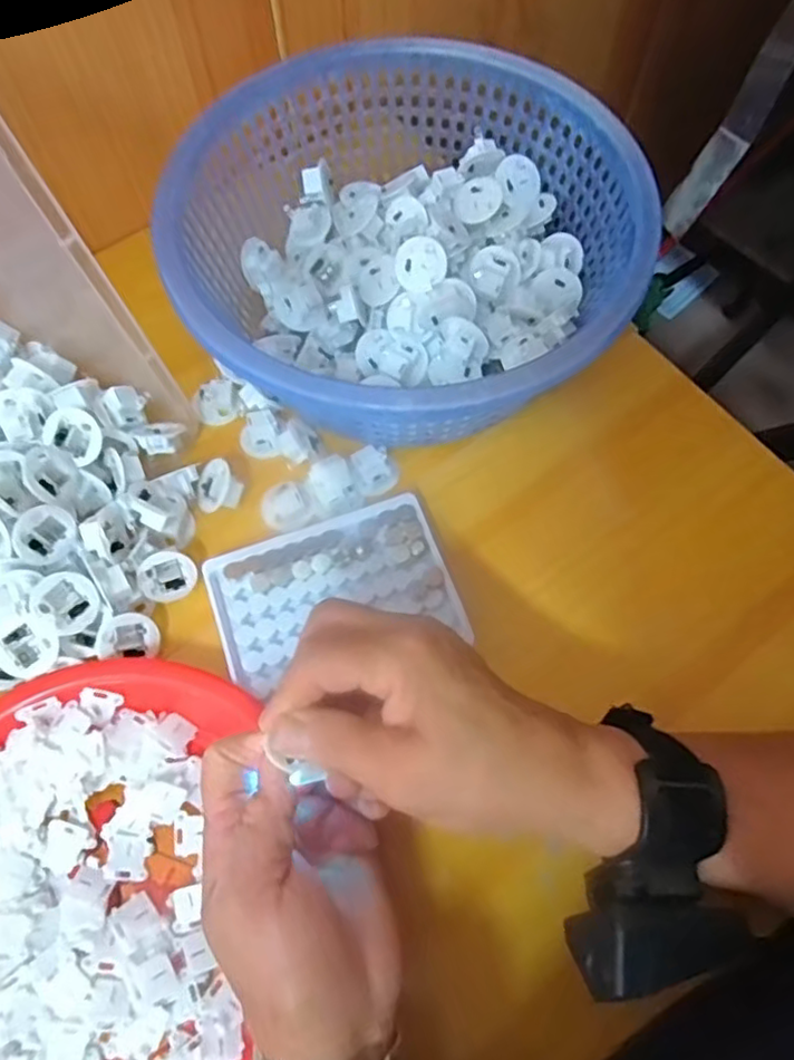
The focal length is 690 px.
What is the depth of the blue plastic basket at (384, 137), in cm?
42.7
